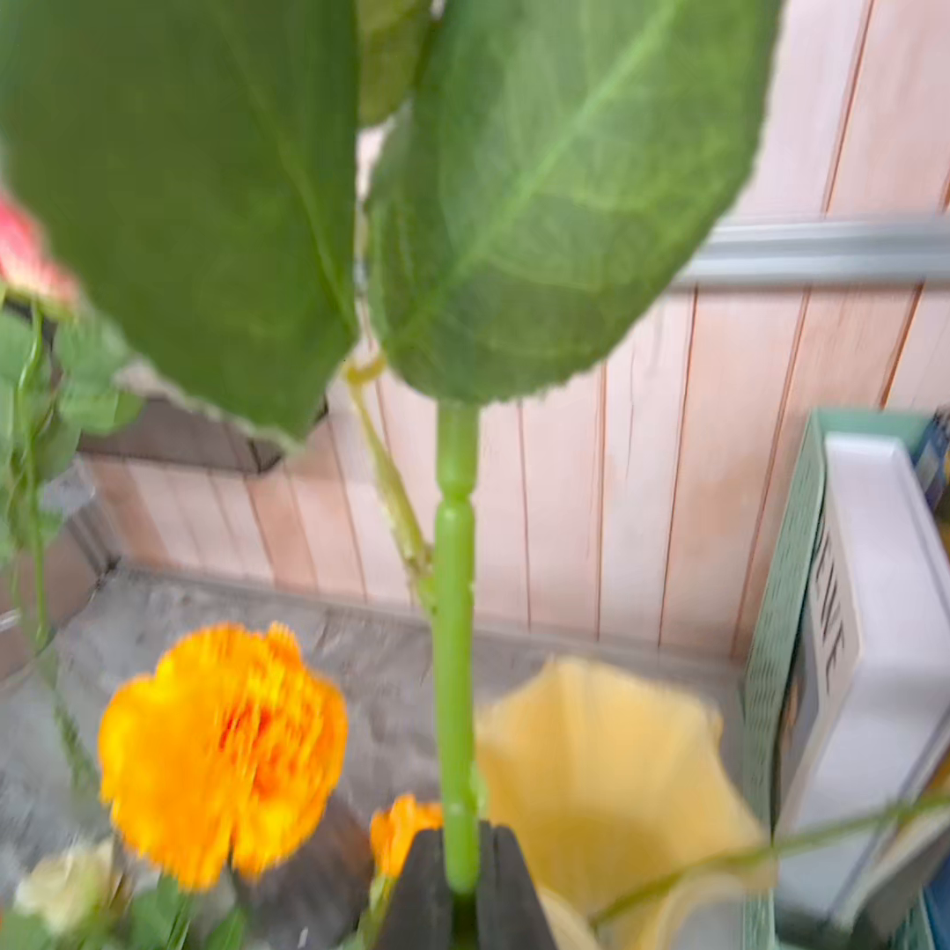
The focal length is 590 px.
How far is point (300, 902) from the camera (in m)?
0.408
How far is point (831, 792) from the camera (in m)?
0.326
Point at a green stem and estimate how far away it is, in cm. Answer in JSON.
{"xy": [458, 416], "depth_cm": 6.8}
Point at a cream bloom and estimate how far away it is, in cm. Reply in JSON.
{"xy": [70, 882], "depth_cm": 45.7}
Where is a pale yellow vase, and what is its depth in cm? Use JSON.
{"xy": [616, 798], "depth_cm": 33.4}
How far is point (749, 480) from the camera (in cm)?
51.2
